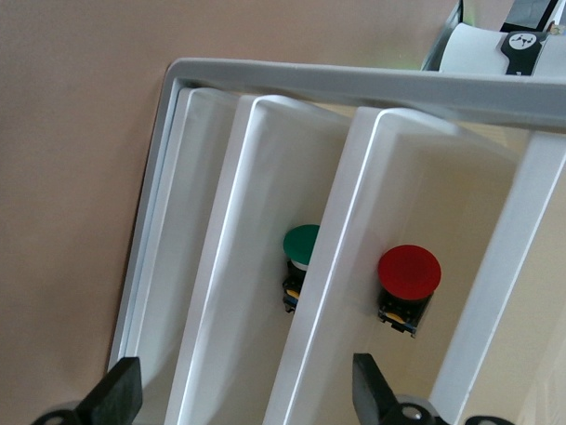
Question: What's the along-axis gap between the gripper tips and the green-capped button? Roughly is fine. Answer in a sentence.
Answer: For the fingertips to be even with the green-capped button, the arm must advance 87 mm.

Question: Looking at the wrist feed, should the fingers be moved up or down to point at the green-capped button? Answer in a sentence.
Answer: To point right at the green-capped button, the image-frame shift for the gripper is up.

Question: Could you work out how far sideways the hand needs to shift to line up with the green-capped button? Roughly is fine. Answer in a sentence.
Answer: The horizontal offset in the image from the tool tip to the green-capped button is 30 mm to the right.

